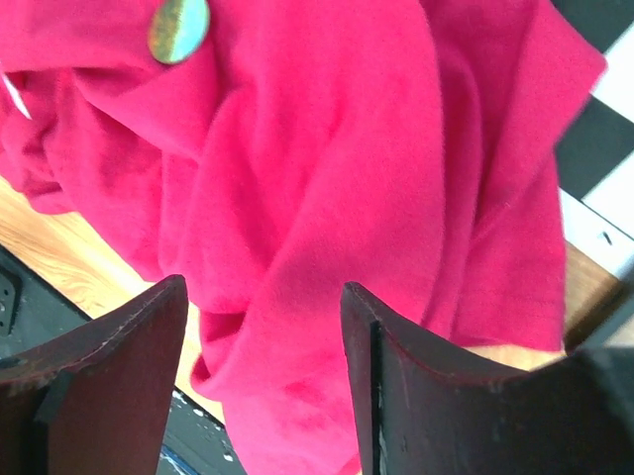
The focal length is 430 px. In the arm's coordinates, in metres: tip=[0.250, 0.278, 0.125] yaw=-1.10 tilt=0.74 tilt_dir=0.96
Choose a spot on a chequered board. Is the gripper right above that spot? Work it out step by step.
Chequered board: pixel (631, 143)
Where the gripper would land: (297, 260)
Gap right in the image: about 0.126 m
Gap up in the image: about 0.046 m
Image right, in the arm's axes = (cos(yaw), sin(yaw)) = (cos(-1.10), sin(-1.10)) = (0.454, -0.891)
Image up, in the arm's axes = (-sin(yaw), cos(yaw)) = (0.891, 0.454)
Move = gap right * image right + gap up * image up = 0.126 * (0.454, -0.891) + 0.046 * (0.891, 0.454) = (0.098, -0.091) m
New position = tip + move = (0.250, 0.278) + (0.098, -0.091) = (0.348, 0.187) m
Distance to move = sqrt(0.098^2 + (-0.091)^2) = 0.134 m
Lined up (within 0.02 m)? 0.134 >= 0.02, so no
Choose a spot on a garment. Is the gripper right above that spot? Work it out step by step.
Garment: pixel (325, 157)
Where the gripper would land: (297, 260)
Gap right in the image: about 0.002 m
Gap up in the image: about 0.041 m
Image right, in the arm's axes = (cos(yaw), sin(yaw)) = (cos(-1.10), sin(-1.10)) = (0.454, -0.891)
Image up, in the arm's axes = (-sin(yaw), cos(yaw)) = (0.891, 0.454)
Move = gap right * image right + gap up * image up = 0.002 * (0.454, -0.891) + 0.041 * (0.891, 0.454) = (0.037, 0.017) m
New position = tip + move = (0.250, 0.278) + (0.037, 0.017) = (0.287, 0.295) m
Distance to move = sqrt(0.037^2 + 0.017^2) = 0.041 m
Lined up (within 0.02 m)? 0.041 >= 0.02, so no
